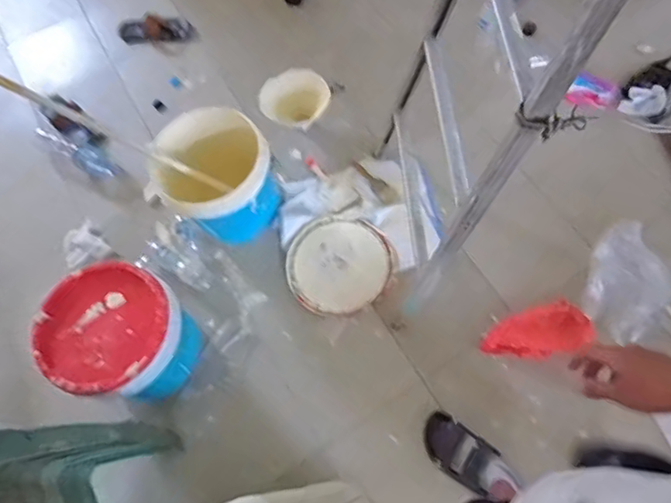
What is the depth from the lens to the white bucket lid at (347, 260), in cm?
150.3
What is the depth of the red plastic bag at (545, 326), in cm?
137.1
